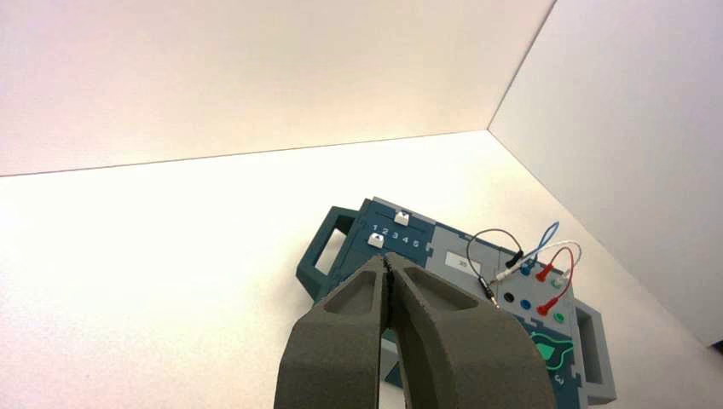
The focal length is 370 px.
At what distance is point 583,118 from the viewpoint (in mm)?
714

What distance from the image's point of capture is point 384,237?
498mm

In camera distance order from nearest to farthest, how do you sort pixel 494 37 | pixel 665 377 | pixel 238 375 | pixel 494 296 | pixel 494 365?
pixel 494 365, pixel 238 375, pixel 494 296, pixel 665 377, pixel 494 37

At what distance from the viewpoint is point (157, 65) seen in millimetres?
502

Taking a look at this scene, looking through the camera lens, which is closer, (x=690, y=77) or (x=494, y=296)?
(x=494, y=296)

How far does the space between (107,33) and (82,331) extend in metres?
0.358

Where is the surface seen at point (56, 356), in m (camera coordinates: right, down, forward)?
(-0.327, 0.161, 0.394)

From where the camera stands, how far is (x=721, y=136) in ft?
1.778

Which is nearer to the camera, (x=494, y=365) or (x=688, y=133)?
(x=494, y=365)

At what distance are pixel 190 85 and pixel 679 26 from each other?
748mm

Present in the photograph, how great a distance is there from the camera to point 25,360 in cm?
38.5

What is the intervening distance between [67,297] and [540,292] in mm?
593

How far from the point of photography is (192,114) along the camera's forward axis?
1.896 feet

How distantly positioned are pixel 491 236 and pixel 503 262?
0.165 metres

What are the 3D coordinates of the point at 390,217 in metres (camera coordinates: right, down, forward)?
(0.043, 0.014, 0.526)

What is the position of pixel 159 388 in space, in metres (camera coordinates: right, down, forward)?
(-0.216, 0.195, 0.395)

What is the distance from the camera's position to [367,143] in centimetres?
78.7

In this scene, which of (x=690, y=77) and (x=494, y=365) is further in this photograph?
(x=690, y=77)

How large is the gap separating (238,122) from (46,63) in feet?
0.826

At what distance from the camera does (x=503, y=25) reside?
2.312 feet

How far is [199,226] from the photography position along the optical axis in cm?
54.9

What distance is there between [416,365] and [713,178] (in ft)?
2.294

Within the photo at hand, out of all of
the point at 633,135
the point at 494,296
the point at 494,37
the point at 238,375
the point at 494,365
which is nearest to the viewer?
the point at 494,365
